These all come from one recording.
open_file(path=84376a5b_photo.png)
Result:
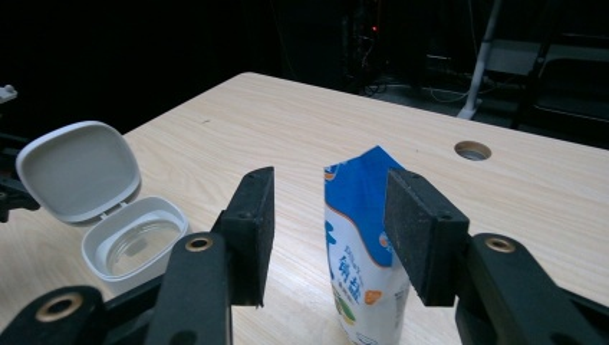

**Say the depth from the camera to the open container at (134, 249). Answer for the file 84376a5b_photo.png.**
Depth: 27.7 cm.

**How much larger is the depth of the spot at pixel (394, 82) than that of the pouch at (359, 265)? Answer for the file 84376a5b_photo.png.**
My estimate is 182.6 cm.

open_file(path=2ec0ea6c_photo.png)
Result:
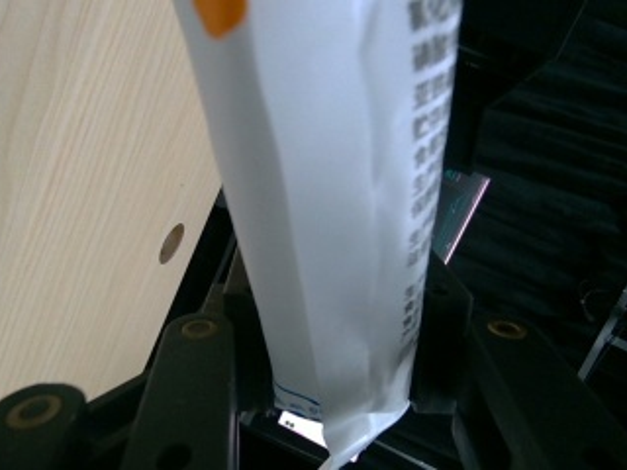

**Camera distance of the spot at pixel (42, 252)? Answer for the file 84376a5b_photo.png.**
The depth is 37.7 cm.

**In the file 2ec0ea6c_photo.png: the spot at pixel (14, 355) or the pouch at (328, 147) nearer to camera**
Looks like the pouch at (328, 147).

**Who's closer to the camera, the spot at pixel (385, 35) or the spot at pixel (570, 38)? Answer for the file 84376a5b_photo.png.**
The spot at pixel (570, 38) is nearer the lens.

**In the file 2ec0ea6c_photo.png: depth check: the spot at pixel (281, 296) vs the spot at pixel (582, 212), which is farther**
My answer is the spot at pixel (582, 212).

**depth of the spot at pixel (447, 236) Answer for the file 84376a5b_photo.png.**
Roughly 7.1 cm from the viewpoint.

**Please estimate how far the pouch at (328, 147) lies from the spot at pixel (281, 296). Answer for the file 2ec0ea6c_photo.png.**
About 2.5 cm, straight-line.

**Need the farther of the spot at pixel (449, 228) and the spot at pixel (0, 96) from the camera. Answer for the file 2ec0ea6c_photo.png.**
The farther one is the spot at pixel (449, 228).

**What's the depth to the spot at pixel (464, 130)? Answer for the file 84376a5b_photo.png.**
Maybe 49.8 cm.

